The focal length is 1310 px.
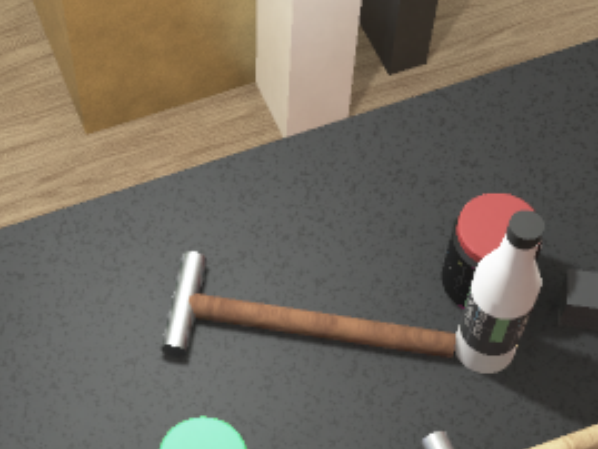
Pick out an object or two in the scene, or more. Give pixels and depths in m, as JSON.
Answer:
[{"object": "bottle", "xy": [501, 296], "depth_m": 1.198}]

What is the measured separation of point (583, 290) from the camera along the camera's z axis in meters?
1.325

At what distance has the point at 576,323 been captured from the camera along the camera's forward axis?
1.344 metres

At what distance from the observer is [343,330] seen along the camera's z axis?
1.314m

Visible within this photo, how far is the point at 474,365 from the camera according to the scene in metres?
1.312
